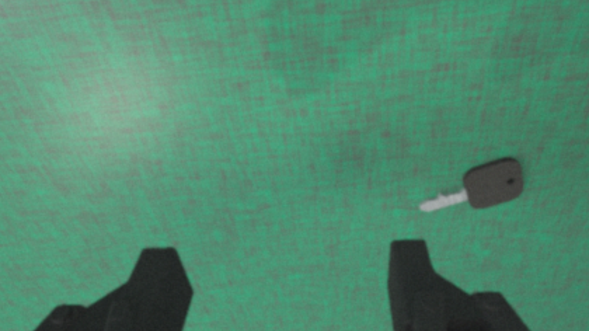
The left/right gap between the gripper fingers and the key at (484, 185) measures 89 mm to the right.
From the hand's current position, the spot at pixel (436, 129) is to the right.
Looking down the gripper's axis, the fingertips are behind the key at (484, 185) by 67 mm.
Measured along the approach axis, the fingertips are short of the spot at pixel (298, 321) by 66 mm.
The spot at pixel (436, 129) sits 177 mm from the camera.
